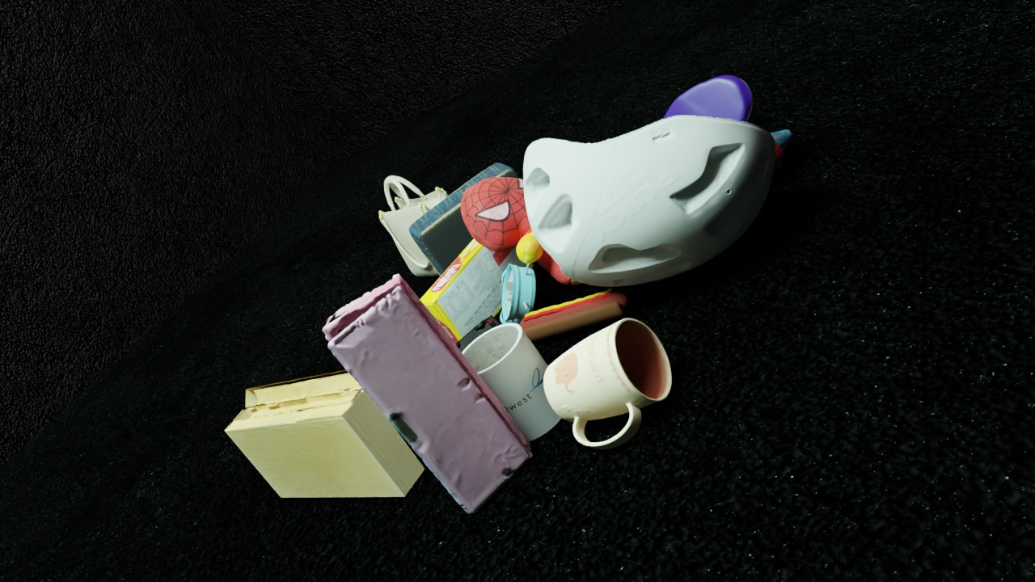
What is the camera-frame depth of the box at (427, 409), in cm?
69.6
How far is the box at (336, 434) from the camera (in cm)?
90.2
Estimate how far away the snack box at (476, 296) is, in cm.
108.3
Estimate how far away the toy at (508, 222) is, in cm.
101.3
